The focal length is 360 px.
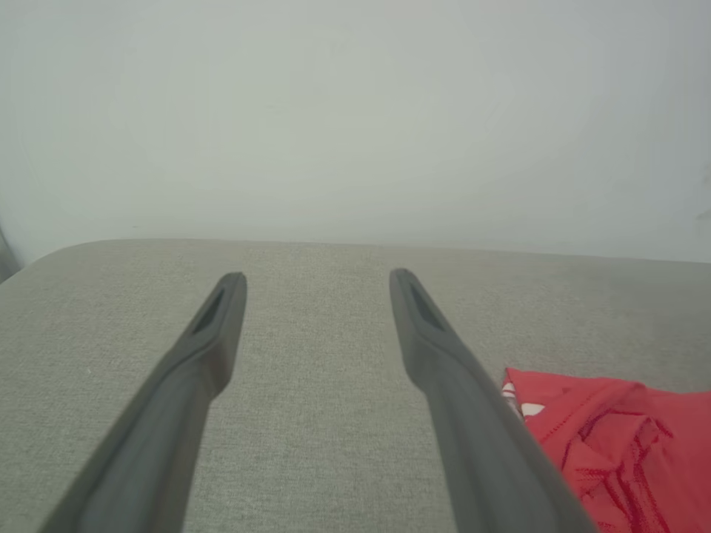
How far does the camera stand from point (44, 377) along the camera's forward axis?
0.271 metres

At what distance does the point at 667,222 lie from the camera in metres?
0.729

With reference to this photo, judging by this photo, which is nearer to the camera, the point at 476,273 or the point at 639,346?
the point at 639,346

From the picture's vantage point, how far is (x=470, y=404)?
67 mm

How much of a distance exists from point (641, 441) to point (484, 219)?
53.0cm

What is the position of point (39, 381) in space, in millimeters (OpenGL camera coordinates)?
(-249, -92, -268)

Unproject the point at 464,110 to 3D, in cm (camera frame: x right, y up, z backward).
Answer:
(17.9, 25.9, -60.0)

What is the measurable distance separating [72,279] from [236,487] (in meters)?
0.336

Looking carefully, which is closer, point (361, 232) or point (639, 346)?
point (639, 346)

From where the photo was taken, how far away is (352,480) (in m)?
0.230

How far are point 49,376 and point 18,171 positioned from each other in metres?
0.571

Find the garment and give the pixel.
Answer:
(663, 444)

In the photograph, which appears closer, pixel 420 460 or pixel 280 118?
pixel 420 460

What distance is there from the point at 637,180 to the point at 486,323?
550 millimetres

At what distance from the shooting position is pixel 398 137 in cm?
61.6

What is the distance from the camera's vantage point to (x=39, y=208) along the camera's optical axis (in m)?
0.650

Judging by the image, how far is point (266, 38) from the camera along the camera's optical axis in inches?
20.86

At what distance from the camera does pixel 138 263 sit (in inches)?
17.22
